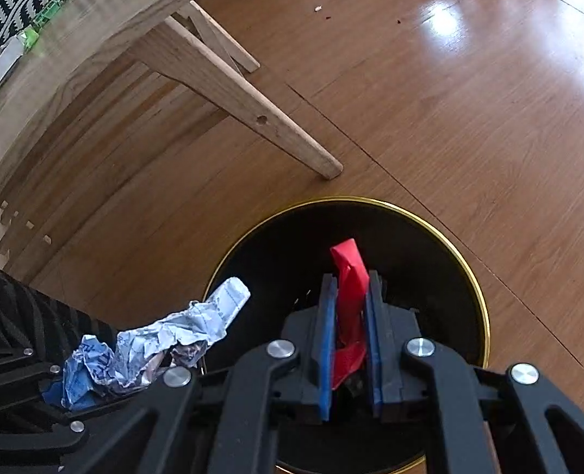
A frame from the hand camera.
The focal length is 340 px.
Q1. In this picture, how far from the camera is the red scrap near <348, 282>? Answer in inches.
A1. Looks like 4.3 inches.

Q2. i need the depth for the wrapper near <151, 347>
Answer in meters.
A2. 0.161 meters, roughly.

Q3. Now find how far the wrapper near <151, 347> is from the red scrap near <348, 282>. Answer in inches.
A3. Roughly 4.5 inches.

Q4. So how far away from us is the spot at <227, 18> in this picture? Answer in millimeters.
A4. About 909 millimeters.

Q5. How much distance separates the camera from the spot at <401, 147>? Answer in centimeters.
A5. I'd estimate 57.7 centimeters.

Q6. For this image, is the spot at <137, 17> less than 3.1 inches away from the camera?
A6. No.

